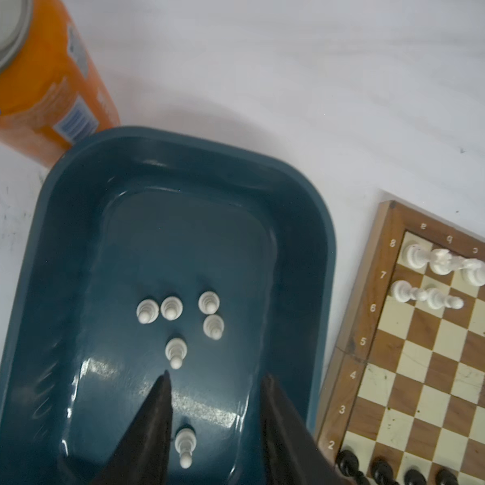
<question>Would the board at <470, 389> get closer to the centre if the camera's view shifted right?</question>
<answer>yes</answer>
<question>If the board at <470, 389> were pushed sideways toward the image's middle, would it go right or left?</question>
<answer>left</answer>
